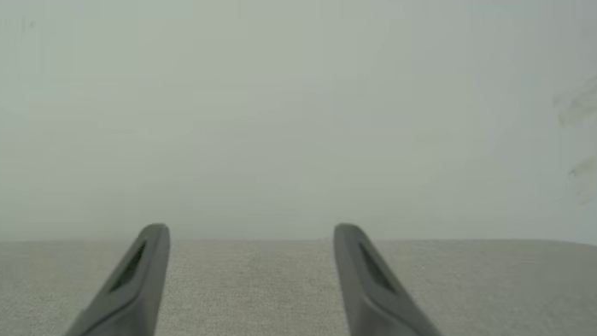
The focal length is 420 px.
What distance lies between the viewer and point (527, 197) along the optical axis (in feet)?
2.061

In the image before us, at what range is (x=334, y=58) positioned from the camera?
564mm

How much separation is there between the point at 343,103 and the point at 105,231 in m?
0.414

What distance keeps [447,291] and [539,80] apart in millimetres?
355

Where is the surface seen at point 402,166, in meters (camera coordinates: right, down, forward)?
(0.144, -0.001, 0.609)

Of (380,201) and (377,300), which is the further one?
(380,201)

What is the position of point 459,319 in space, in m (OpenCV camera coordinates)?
(0.124, 0.117, 0.327)

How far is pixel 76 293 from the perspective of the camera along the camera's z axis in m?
0.348

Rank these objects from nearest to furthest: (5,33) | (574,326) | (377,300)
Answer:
(377,300) < (574,326) < (5,33)

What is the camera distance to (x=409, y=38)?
1.840 feet

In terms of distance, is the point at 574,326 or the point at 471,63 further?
the point at 471,63

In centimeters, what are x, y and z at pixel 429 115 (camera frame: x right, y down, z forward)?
(17.2, -6.8, 58.9)

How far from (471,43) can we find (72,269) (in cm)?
54.2

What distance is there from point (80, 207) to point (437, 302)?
20.97 inches

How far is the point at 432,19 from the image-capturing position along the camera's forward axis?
55.6 cm

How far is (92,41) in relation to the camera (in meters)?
0.548

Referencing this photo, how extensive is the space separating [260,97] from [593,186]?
482 millimetres

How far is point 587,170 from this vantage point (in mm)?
619

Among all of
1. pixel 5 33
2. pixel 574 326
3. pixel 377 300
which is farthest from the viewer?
pixel 5 33

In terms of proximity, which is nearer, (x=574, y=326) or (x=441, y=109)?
(x=574, y=326)

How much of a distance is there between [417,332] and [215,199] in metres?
0.562

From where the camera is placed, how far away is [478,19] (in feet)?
1.829

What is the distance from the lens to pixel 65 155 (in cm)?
59.2
